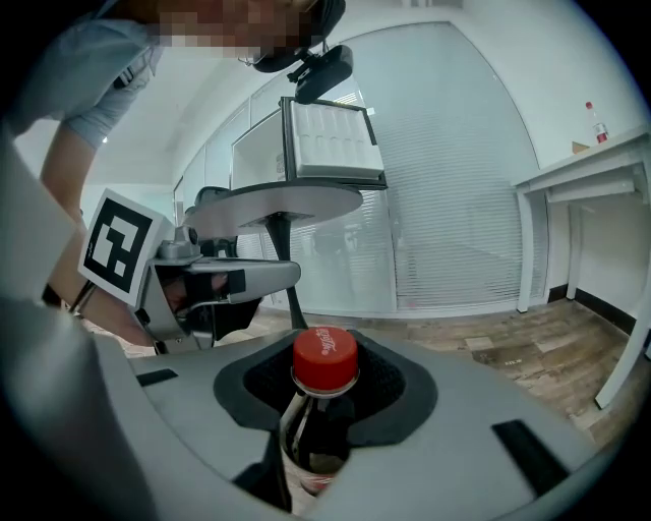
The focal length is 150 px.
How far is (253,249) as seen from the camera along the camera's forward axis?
4.501ft

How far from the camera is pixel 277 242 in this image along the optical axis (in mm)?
670

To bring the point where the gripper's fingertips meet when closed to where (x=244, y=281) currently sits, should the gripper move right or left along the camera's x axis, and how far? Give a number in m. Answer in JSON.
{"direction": "left", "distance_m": 0.061}

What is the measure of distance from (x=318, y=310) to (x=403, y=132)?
130.5 cm

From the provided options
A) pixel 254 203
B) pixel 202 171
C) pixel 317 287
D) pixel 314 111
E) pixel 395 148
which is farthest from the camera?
pixel 202 171

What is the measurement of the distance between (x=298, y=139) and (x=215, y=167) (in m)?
1.86

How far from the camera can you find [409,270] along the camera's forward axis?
31.56 inches

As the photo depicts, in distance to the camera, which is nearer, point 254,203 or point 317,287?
point 254,203

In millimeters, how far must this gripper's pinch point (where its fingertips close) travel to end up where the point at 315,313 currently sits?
1075

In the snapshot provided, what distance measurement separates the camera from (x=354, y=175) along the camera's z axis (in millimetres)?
522

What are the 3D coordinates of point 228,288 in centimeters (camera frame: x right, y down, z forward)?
(-7.9, 2.7, 11.0)

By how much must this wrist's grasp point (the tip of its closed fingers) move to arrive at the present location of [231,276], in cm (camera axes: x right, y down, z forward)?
(-6.9, -3.6, 0.5)

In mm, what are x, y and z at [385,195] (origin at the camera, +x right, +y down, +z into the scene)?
(335, -335, 812)

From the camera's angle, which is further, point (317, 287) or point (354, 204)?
point (317, 287)

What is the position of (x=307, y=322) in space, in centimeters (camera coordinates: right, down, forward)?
(-12.7, 46.3, 100.3)

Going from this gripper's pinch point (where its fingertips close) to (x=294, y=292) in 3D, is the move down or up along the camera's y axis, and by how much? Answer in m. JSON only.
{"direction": "down", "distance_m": 0.129}

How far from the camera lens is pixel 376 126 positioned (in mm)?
765

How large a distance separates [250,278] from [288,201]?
14.20 inches

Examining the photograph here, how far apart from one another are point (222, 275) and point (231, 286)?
0.01 m

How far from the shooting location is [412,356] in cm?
6.3

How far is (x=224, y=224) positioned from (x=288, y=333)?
0.58m

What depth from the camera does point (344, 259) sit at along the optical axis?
0.97 metres

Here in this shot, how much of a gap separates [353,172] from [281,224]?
36.6 centimetres

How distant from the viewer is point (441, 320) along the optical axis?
711mm

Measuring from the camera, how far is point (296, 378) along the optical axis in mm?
74

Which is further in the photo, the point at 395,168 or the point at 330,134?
the point at 395,168

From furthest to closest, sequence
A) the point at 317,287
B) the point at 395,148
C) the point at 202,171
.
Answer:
the point at 202,171 → the point at 317,287 → the point at 395,148
